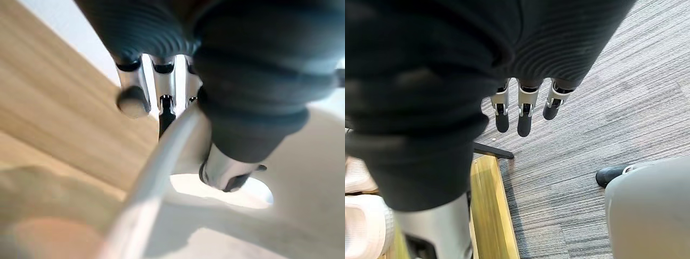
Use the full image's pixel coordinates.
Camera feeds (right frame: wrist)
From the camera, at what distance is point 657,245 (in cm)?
12.7

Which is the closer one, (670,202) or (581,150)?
(670,202)

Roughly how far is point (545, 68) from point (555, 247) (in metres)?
0.61

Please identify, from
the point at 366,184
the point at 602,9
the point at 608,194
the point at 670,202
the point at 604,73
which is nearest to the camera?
the point at 602,9

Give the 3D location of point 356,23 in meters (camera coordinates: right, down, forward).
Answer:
(-0.029, -0.019, 0.029)

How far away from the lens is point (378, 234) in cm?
20.0

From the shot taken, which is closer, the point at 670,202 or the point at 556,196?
the point at 670,202

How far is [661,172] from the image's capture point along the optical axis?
143 mm

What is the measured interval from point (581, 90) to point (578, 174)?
287mm

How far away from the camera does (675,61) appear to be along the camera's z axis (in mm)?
474

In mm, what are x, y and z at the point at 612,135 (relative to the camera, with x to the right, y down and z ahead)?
(294, 20, 510)

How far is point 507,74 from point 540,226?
1.984ft

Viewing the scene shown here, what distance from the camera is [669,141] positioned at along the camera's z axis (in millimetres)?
442

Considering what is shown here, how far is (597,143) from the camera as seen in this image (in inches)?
20.66

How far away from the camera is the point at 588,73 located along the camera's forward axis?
23.03 inches

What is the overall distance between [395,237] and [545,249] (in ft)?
1.55

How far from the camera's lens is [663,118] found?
1.511 feet

